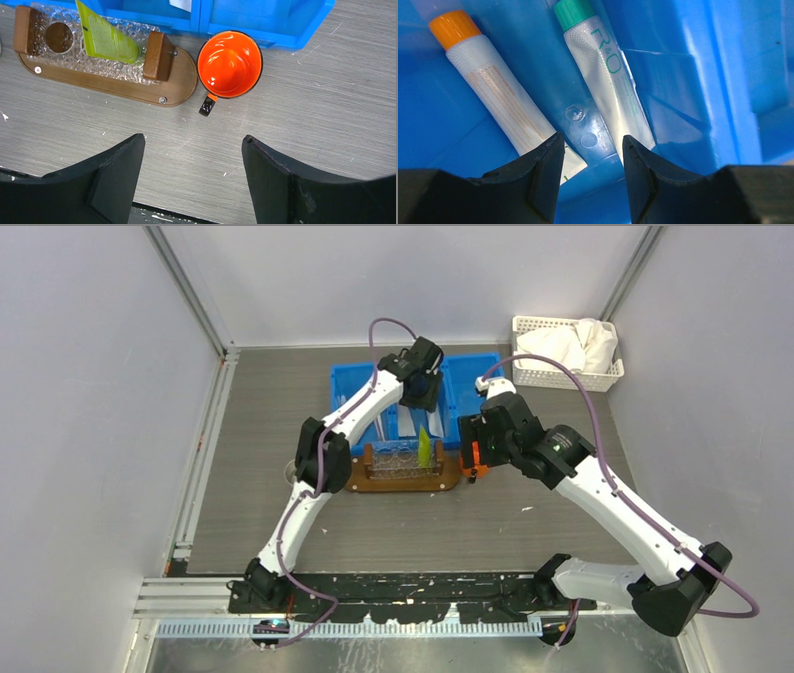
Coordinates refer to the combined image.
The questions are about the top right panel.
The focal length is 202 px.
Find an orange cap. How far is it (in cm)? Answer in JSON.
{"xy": [455, 29], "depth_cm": 13.6}
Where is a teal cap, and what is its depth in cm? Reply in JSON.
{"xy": [574, 12], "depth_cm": 14.5}
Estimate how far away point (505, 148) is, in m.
0.174
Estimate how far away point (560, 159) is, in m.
0.135
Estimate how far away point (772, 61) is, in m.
0.198
